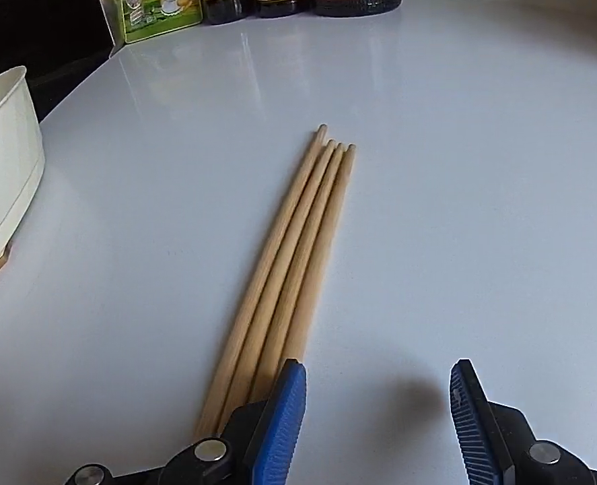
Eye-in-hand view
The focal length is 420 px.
How much distance separates the camera from the point at <524, 215>?
=> 16.5cm
Tell me how far into the scene the point at <269, 461> sits, measured from the camera.
=> 7.8cm
Give the depth of the point at <255, 36> relative to the camera.
=> 39.5cm
Which has the lower depth value, the point at <435, 133> or the point at <585, 75>?
=> the point at <435, 133>
